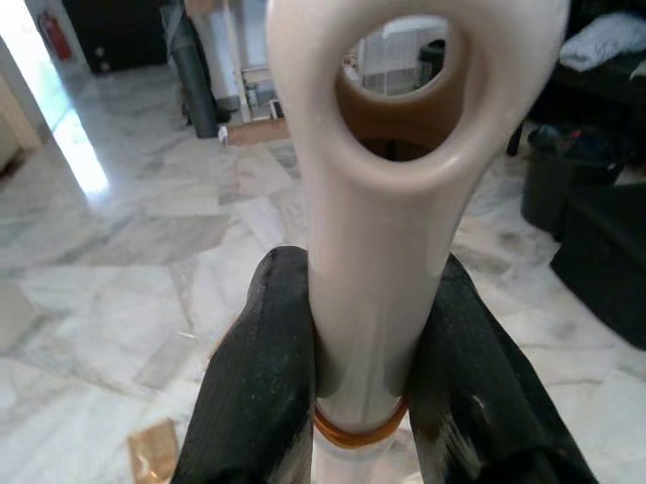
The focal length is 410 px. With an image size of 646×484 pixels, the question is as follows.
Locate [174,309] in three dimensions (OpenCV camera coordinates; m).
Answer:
(-0.426, 0.191, 1.146)

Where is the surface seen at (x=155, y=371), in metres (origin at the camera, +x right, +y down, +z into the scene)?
(-0.411, 0.315, 0.985)

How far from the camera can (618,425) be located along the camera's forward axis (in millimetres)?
807

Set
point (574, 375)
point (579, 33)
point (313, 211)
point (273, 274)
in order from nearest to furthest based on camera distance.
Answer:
point (313, 211), point (273, 274), point (574, 375), point (579, 33)

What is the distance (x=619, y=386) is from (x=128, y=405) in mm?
1064

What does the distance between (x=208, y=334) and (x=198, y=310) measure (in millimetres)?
101

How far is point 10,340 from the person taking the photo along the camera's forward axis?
1.104 meters

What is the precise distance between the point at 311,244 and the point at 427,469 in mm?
44

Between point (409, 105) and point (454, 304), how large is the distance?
0.116 ft

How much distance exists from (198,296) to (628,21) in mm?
1482

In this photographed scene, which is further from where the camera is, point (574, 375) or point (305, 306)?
point (574, 375)

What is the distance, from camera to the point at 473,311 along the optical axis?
0.238 ft

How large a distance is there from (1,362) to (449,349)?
133.0 cm

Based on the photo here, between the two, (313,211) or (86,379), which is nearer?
(313,211)

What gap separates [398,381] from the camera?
7.8 cm

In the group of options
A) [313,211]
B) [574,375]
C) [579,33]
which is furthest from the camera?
[579,33]

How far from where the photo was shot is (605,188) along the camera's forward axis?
102.6 centimetres

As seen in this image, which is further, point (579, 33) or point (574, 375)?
point (579, 33)

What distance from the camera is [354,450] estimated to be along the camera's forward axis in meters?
0.097

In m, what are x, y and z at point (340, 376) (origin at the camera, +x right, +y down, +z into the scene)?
(0.003, 0.025, 0.076)

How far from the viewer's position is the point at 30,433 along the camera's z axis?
889mm

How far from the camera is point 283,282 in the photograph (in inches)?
3.03

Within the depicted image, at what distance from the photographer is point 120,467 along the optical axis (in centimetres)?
81.8
